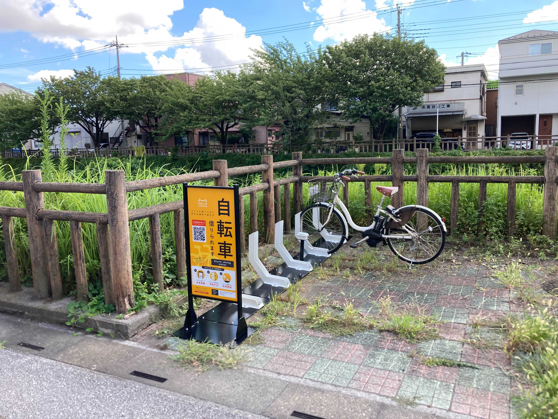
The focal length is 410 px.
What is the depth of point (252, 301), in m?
4.172
